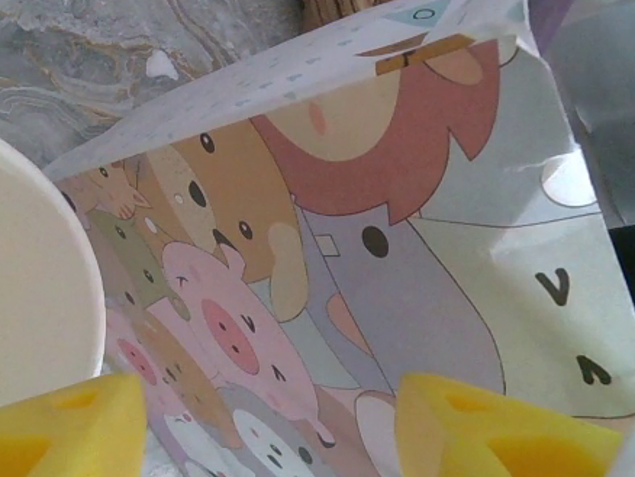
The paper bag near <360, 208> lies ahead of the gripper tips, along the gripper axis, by 3.4 cm.
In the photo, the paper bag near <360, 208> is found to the right of the gripper.
